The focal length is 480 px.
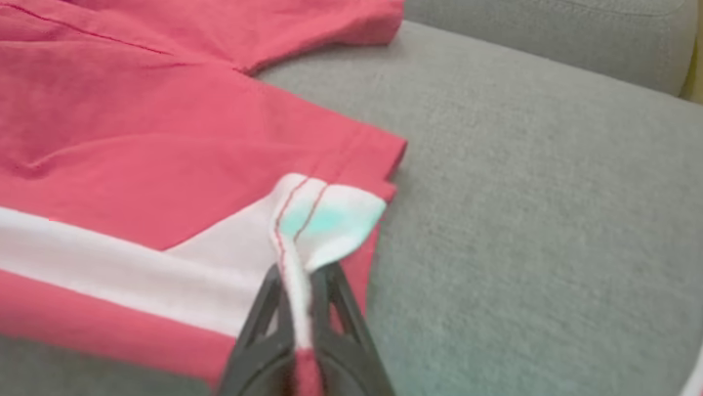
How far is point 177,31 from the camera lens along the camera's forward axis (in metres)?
0.228

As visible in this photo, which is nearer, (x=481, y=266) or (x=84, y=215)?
(x=84, y=215)

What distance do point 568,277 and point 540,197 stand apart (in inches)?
1.46

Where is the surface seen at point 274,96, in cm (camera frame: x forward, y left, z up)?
(19.5, 3.1, 4.1)

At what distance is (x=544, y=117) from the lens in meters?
0.236

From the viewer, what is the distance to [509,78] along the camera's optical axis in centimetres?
26.1

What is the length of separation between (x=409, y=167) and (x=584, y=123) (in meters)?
0.096

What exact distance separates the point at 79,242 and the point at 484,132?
0.169m

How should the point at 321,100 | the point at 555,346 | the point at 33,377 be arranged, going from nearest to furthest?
1. the point at 33,377
2. the point at 555,346
3. the point at 321,100

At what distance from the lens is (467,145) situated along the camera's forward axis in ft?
0.698

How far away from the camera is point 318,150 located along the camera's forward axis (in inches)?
6.94

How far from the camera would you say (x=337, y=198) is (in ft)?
0.327

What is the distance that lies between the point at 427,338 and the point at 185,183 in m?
0.092

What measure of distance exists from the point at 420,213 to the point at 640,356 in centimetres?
8.2

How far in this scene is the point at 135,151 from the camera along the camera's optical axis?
16.1 cm

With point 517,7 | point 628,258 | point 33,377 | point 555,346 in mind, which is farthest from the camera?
point 517,7

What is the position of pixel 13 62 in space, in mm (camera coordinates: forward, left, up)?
(170, 126, 51)

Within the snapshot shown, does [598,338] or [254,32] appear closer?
[598,338]

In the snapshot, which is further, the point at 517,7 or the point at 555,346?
the point at 517,7

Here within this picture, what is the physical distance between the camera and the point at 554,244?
0.180m

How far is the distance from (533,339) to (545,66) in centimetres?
18.1

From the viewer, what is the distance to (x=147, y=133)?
0.177 m

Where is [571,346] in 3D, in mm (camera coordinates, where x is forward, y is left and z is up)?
(153, -68, -46)
